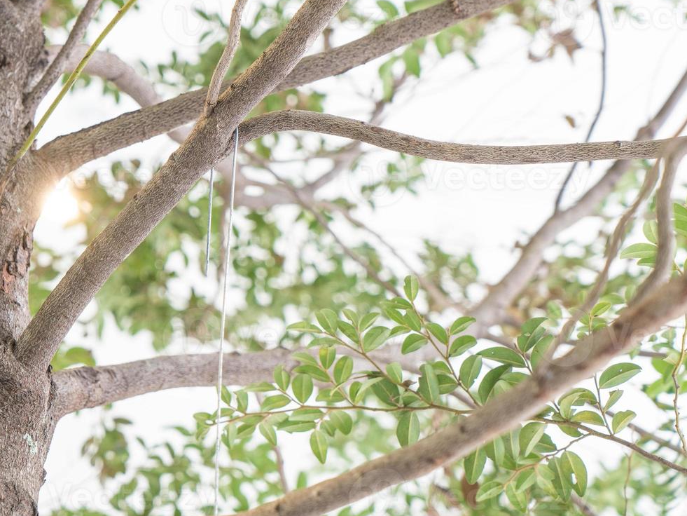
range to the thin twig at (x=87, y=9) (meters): 1.49
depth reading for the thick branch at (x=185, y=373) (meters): 1.59
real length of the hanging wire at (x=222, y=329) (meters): 0.45
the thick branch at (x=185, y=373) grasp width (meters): 0.04
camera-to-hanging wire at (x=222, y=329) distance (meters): 1.30
